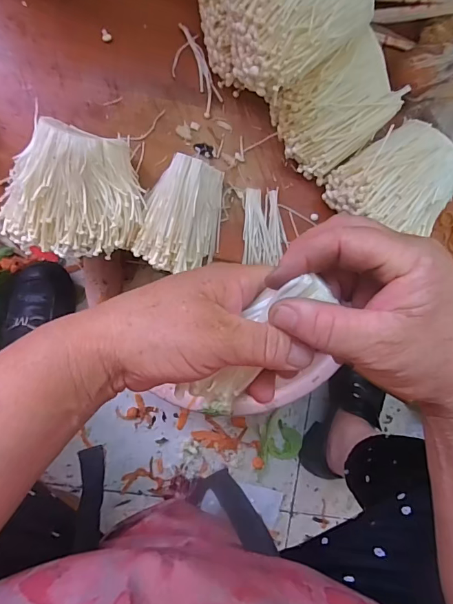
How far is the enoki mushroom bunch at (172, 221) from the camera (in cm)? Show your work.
Opposite edges: (200, 158), (165, 272)
True size ≈ 12.0 cm
Apparent size = √((200 - 165)² + (272 - 158)²) = 119 px
Focal length ≈ 410 px
Depth = focal length · true size / apparent size = 410 · 12.0 / 119 = 41.3 cm
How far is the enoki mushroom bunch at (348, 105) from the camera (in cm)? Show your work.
Opposite edges: (297, 169), (408, 89)
True size ≈ 13.6 cm
Apparent size = √((408 - 297)² + (169 - 89)²) = 137 px
Depth = focal length · true size / apparent size = 410 · 13.6 / 137 = 40.7 cm
